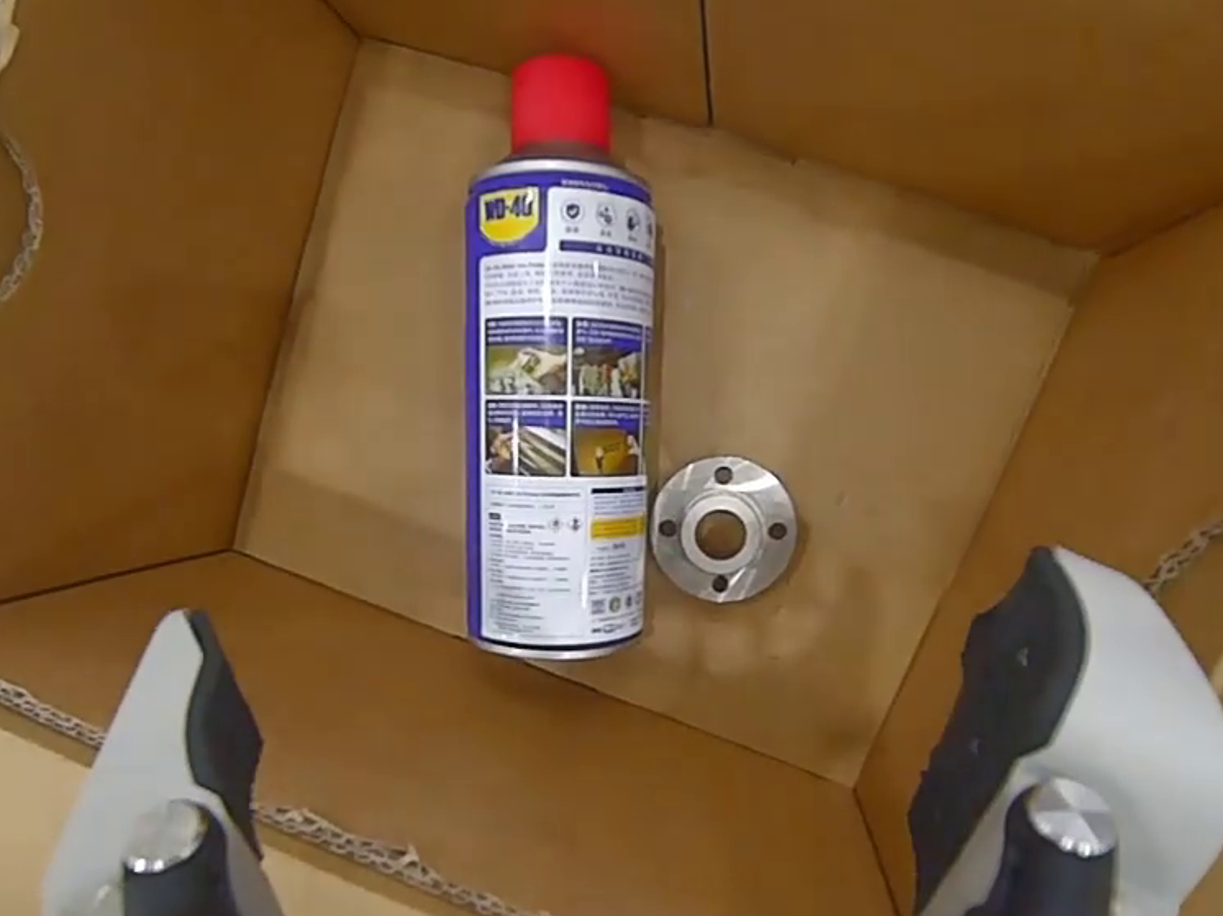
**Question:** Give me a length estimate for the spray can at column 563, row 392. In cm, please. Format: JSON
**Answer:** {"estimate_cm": 20.0}

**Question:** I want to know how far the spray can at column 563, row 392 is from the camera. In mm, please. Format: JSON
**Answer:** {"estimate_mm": 250}

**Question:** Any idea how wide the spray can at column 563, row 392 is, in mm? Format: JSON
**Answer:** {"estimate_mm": 60}

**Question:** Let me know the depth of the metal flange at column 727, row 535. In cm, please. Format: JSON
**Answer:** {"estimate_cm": 30.8}

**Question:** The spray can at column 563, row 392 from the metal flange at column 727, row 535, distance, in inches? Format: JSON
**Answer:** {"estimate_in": 3.7}

